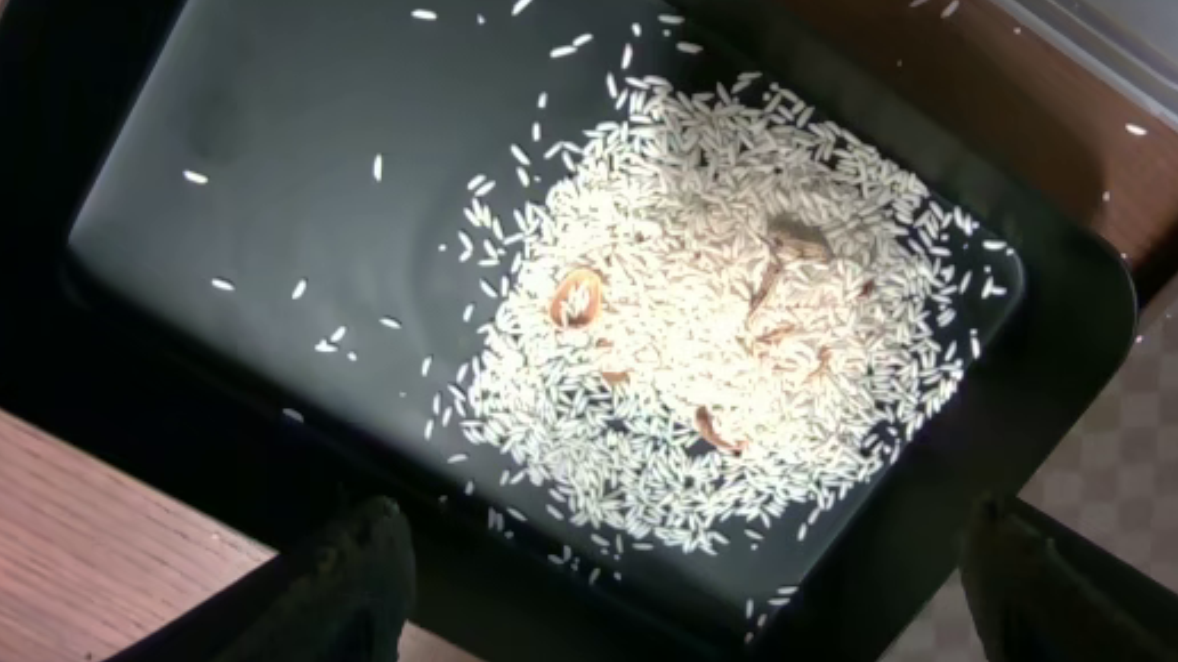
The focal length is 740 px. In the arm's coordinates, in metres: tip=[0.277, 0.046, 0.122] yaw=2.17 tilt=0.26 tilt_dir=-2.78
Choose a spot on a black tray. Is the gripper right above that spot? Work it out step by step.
Black tray: at (160, 389)
Going straight down, the gripper lands at: (651, 302)
Offset right in the picture ~ -0.141 m
Offset up in the picture ~ -0.024 m
Picture right, in the arm's axes = (cos(yaw), sin(yaw)) = (cos(2.17), sin(2.17)) = (-0.564, 0.826)
Picture up, in the arm's axes = (-sin(yaw), cos(yaw)) = (-0.826, -0.564)
Move = offset right * picture right + offset up * picture up = -0.141 * (-0.564, 0.826) + (-0.024) * (-0.826, -0.564) = (0.099, -0.103) m
New position = tip + move = (0.277, 0.046) + (0.099, -0.103) = (0.376, -0.057) m
Distance to move = sqrt(0.099**2 + (-0.103)**2) = 0.143 m
Lined up (within 0.02 m)? 0.143 >= 0.02, so no
